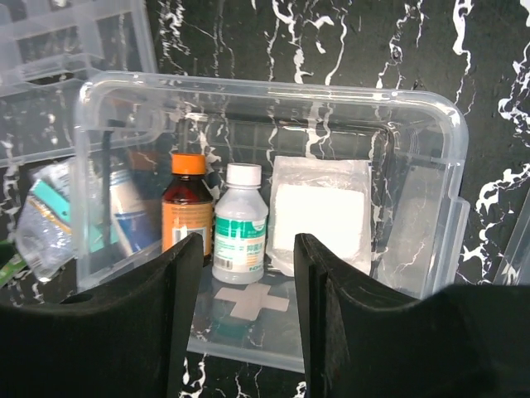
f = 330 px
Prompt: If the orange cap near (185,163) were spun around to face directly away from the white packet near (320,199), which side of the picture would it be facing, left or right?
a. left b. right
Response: a

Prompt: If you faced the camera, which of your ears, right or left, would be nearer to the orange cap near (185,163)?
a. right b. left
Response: a

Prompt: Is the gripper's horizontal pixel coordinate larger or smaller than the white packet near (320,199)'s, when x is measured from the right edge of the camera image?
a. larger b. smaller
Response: a

